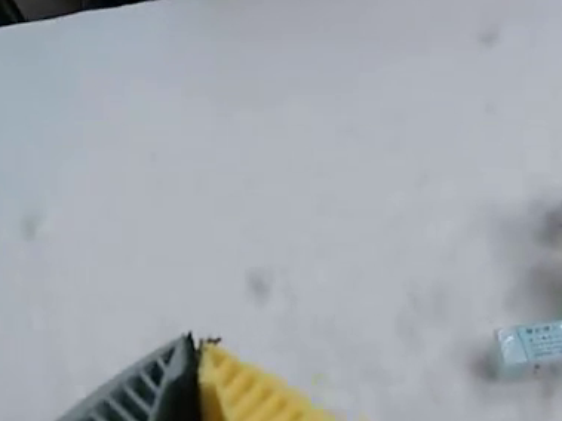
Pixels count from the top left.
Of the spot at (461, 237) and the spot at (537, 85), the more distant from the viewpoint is the spot at (537, 85).
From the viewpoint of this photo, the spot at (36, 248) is 0.345 meters away.
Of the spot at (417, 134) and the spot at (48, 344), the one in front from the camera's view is the spot at (48, 344).
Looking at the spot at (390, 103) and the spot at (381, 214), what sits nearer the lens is the spot at (381, 214).
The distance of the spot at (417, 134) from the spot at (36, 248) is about 0.211 meters.
